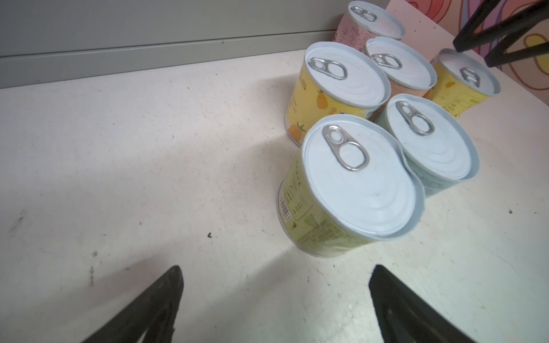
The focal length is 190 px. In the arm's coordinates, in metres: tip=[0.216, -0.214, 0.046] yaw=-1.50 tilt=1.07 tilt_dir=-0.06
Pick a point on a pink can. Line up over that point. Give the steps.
Pink can: pixel (367, 22)
Spot straight below the gripper: (260, 285)
Offset right in the picture ≈ 0.101 m
Offset up in the picture ≈ 0.242 m
Picture right, in the arm's axes = (cos(yaw), sin(yaw)) = (cos(-1.50), sin(-1.50)) = (0.071, -0.997)
Picture up, in the arm's axes = (-sin(yaw), cos(yaw)) = (0.997, 0.071)
Move = offset right · picture right + offset up · picture up = 0.101 · (0.071, -0.997) + 0.242 · (0.997, 0.071) = (0.248, -0.084) m
Goal = tip + move = (0.216, -0.214) + (0.248, -0.084) = (0.464, -0.298) m
Distance to move = √(0.248² + (-0.084)²) = 0.262 m
Lined up to begin with (within 0.02 m)? 0.262 ≥ 0.02, so no
